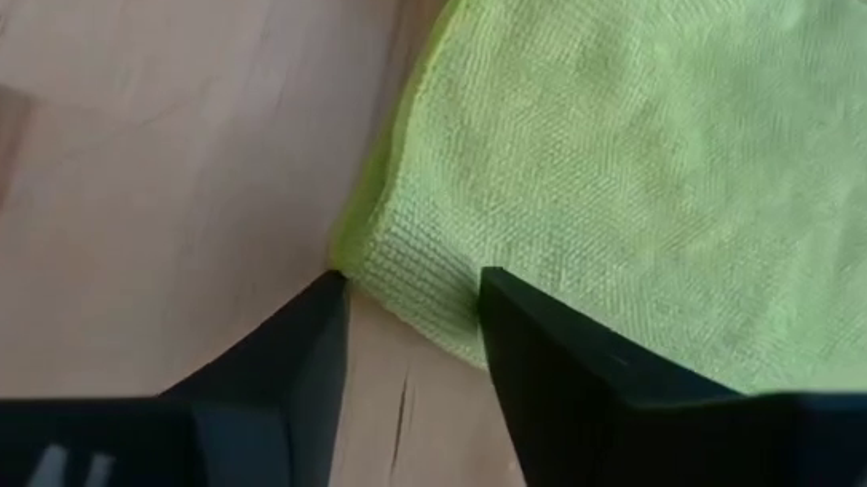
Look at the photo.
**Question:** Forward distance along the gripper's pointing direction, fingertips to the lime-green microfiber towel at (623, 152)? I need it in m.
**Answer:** 0.031 meters.

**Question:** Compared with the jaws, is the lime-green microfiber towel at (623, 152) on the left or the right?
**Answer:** Right.

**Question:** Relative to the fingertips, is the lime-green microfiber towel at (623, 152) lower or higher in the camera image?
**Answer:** Higher.

